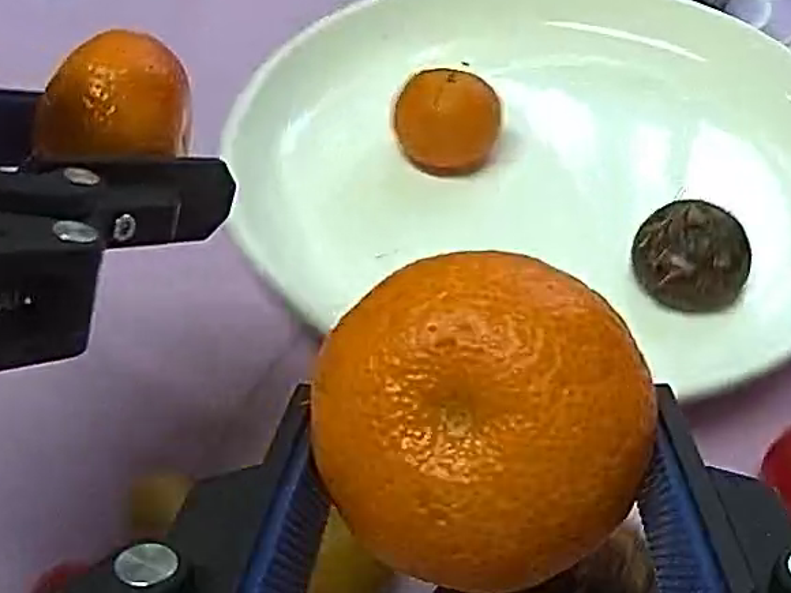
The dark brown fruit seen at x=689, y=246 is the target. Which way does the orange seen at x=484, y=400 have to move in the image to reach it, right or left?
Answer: Right
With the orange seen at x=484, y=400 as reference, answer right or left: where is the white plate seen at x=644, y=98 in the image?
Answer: Right
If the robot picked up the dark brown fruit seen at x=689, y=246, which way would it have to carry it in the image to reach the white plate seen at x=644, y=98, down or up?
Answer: Up
